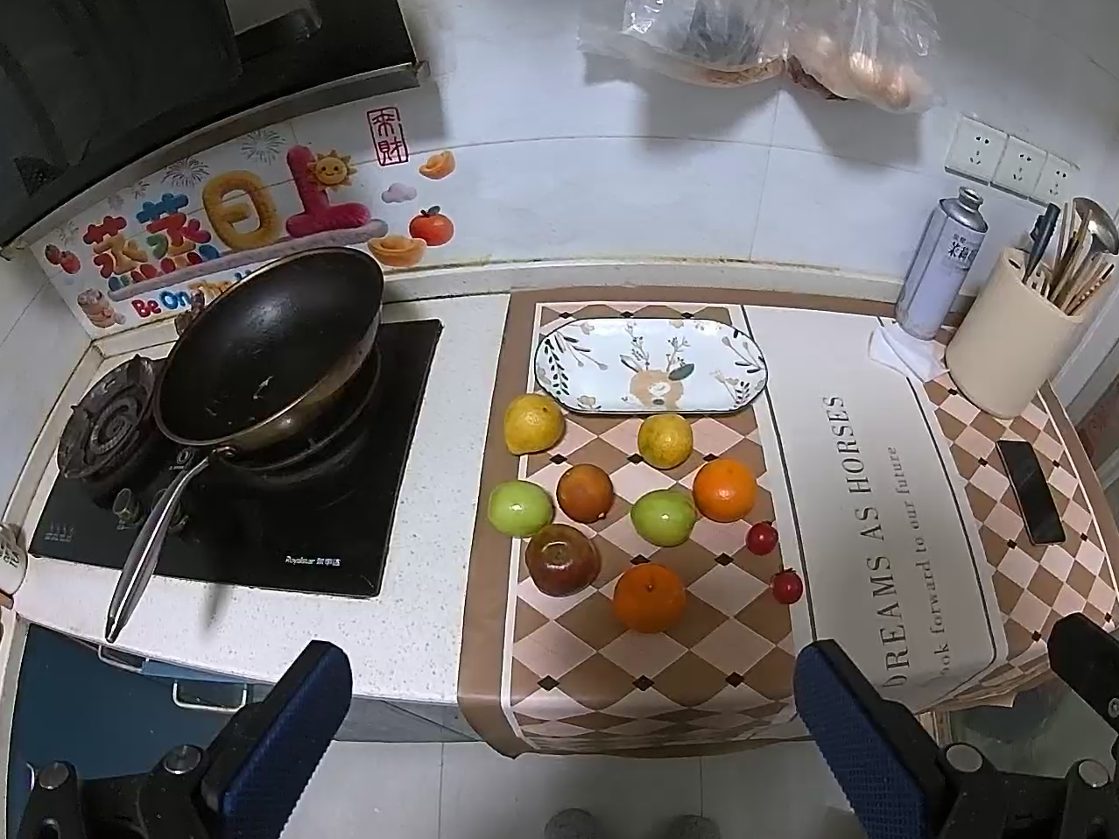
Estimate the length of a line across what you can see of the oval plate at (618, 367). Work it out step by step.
Actual size ~ 27.9 cm
Edge pixels: (534, 366), (764, 366)
Size in pixels = 764 - 534 = 230 px
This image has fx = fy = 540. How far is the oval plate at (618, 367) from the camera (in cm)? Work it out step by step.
Distance = focal length * actual size / size in pixels = 540 * 27.9 / 230 = 65.5 cm
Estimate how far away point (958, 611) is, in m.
0.454
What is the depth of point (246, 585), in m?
0.510
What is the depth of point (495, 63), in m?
0.461
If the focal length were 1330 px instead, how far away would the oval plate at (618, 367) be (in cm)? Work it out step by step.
Distance = focal length * actual size / size in pixels = 1330 * 27.9 / 230 = 161.3 cm
